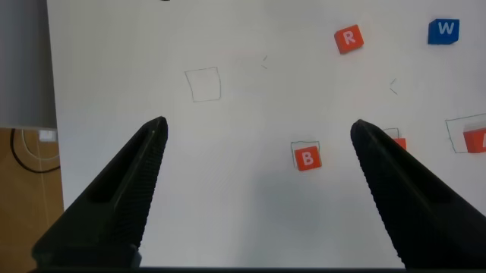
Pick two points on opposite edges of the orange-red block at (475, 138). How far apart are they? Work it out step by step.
Physical span: about 3.0 cm
Endpoints: (474, 131), (478, 152)
Span in the image = sqrt((478 - 474)^2 + (152 - 131)^2) = 21 px
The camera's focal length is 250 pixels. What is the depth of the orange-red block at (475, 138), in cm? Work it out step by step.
Distance from the camera = focal length * physical span / span in the image = 250 * 3.0 / 21 = 35.7 cm
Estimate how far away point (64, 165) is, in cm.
37.7
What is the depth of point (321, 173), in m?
0.35
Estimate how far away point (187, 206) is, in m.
0.36
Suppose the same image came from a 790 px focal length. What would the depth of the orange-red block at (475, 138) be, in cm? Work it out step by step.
Distance from the camera = focal length * physical span / span in the image = 790 * 3.0 / 21 = 112.9 cm
